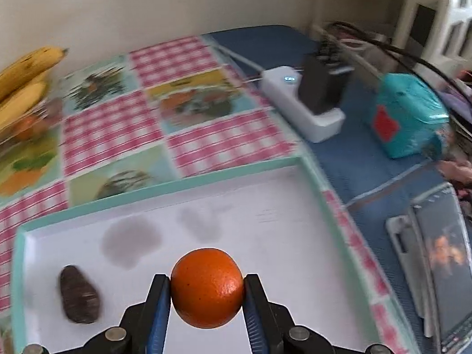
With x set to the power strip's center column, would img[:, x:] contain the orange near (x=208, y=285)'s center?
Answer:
no
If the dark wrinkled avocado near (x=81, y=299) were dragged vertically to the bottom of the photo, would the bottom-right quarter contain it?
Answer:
no
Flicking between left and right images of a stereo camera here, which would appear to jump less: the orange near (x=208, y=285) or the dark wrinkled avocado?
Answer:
the dark wrinkled avocado
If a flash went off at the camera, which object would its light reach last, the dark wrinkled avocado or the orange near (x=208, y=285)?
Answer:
the dark wrinkled avocado
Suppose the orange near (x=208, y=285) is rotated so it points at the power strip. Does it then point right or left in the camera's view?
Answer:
right
